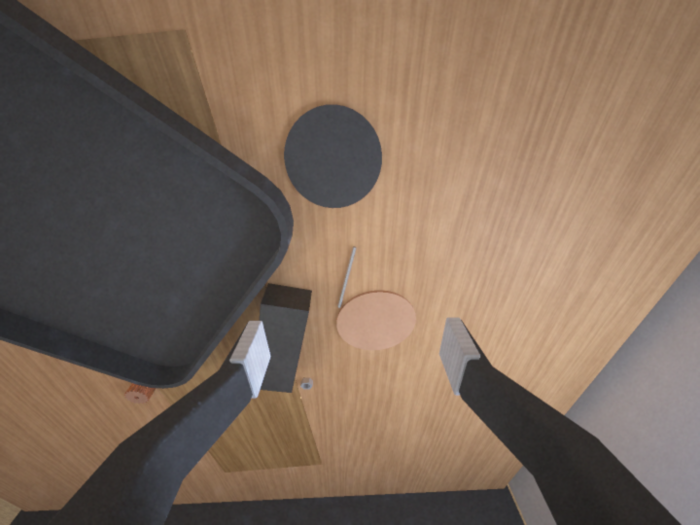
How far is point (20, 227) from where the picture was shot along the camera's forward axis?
0.806 ft

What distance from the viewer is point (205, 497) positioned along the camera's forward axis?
2.002ft

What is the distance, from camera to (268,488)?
1.964ft

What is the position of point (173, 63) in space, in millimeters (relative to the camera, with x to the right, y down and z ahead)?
(-128, -144, 189)

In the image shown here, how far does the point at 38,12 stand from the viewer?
17.3cm

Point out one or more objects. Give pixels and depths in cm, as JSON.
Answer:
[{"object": "block", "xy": [283, 333], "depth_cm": 28.5}, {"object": "gear", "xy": [139, 394], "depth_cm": 36.5}, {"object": "nut", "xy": [306, 383], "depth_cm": 38.3}, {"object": "coaster", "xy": [332, 156], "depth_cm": 22.4}, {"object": "tray", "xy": [120, 217], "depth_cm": 24.5}]

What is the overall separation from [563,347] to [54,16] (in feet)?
2.03

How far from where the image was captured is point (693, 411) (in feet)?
1.06

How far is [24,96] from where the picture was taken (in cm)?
19.3

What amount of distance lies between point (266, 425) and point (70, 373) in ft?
0.95

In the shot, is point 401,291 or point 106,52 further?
point 401,291

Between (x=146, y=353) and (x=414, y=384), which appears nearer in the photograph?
(x=146, y=353)

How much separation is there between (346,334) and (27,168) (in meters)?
0.34

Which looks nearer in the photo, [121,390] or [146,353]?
[146,353]

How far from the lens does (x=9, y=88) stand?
19.1cm

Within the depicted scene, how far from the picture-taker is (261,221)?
252 millimetres

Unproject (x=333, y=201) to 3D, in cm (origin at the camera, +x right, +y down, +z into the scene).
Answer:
(-1.5, -5.7, 24.5)

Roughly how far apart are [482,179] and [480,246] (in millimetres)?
74
